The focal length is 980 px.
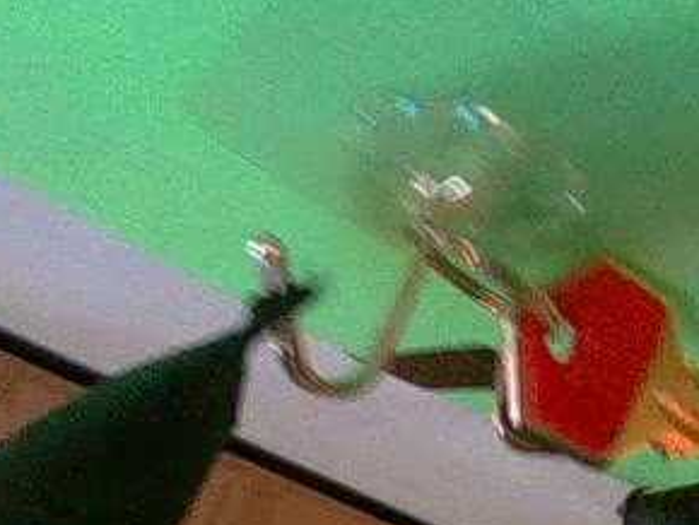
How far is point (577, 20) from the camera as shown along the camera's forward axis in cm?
8.7

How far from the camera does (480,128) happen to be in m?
0.104

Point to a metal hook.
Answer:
(331, 384)

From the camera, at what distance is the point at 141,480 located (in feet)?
0.266

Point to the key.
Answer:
(644,369)

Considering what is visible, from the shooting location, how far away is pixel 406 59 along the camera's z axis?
0.321 ft

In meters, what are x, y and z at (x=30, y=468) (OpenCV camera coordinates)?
(-0.025, 0.016, 0.075)

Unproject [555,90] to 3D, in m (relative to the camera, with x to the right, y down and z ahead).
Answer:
(0.019, -0.016, 0.096)

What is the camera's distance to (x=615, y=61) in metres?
0.090

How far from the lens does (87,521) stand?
7.5cm

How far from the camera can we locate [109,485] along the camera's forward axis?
78 millimetres

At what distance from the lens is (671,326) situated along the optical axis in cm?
11.8
